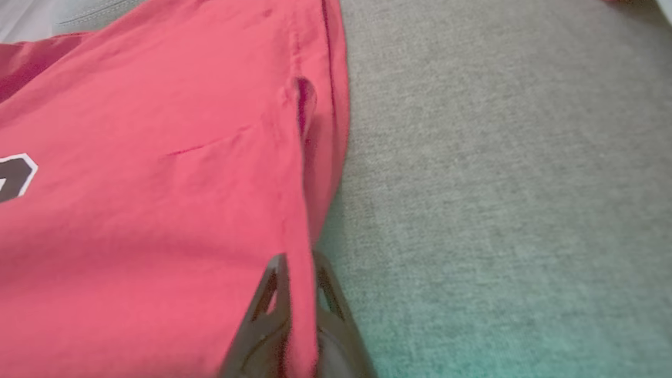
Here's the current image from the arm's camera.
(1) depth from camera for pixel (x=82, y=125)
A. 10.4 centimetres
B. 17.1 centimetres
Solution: B
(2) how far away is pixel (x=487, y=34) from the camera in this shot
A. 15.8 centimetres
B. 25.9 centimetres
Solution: A
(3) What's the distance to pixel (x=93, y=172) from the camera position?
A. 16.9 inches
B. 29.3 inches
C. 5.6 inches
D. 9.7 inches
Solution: C
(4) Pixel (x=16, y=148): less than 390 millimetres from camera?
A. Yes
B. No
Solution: A
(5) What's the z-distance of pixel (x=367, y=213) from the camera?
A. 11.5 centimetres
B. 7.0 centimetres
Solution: A
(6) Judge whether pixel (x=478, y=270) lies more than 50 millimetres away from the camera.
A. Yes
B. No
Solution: A
